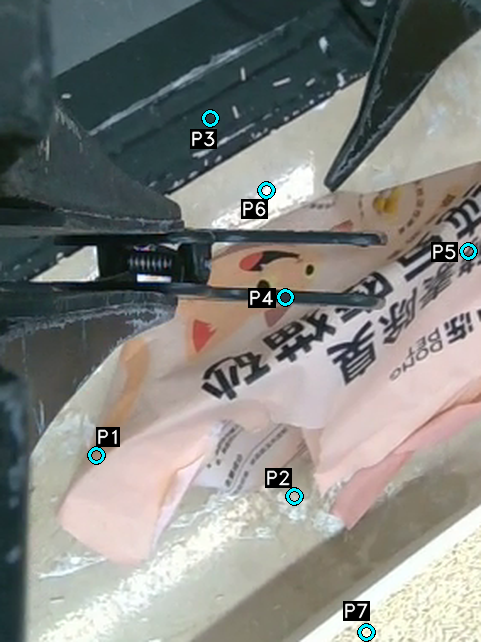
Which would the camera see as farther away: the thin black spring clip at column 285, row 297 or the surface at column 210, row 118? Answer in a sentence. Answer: Seen from the camera, of the thin black spring clip at column 285, row 297 and the surface at column 210, row 118 the further one is the surface at column 210, row 118.
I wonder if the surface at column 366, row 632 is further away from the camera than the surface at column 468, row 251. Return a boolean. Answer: true
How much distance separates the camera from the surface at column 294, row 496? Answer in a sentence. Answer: The distance between the lens and the surface at column 294, row 496 is 42.6 centimetres.
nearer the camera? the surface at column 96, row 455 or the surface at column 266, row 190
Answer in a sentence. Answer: Between the surface at column 266, row 190 and the surface at column 96, row 455, the nearer to the camera turns out to be the surface at column 96, row 455.
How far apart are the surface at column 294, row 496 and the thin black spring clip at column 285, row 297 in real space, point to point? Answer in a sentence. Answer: Taking depth into account, the surface at column 294, row 496 and the thin black spring clip at column 285, row 297 are 29.9 centimetres apart.
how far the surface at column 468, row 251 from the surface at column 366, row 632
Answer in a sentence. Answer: Measured point to point, the surface at column 468, row 251 and the surface at column 366, row 632 are 24.7 centimetres apart.
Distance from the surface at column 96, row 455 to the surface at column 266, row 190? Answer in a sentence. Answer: The distance separating the surface at column 266, row 190 and the surface at column 96, row 455 is roughly 24.0 centimetres.
